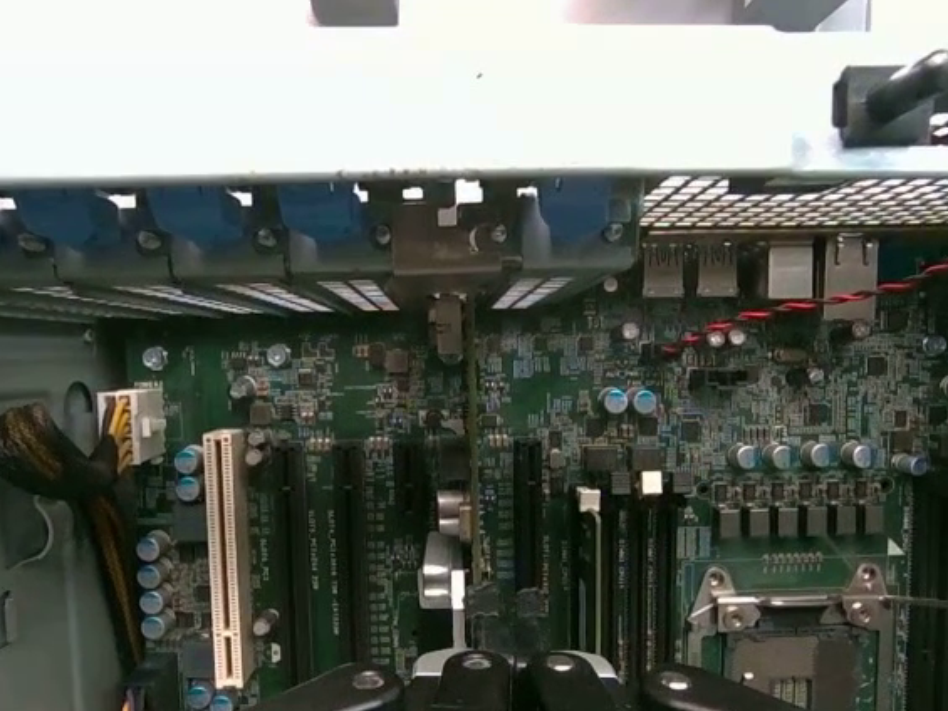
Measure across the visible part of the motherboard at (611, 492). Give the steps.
Physical size ≈ 27.4 cm
Opposite edges: (139, 486), (913, 497)
Size in pixels = sqrt((913 - 139)^2 + (497 - 486)^2) = 774 px
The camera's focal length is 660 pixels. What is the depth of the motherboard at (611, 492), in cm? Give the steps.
Distance from the camera = focal length * physical size / size in pixels = 660 * 27.4 / 774 = 23.4 cm
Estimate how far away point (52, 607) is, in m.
0.19
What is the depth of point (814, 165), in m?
0.08
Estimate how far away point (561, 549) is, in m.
0.23
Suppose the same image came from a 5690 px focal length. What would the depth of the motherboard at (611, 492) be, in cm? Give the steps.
Distance from the camera = focal length * physical size / size in pixels = 5690 * 27.4 / 774 = 201.4 cm
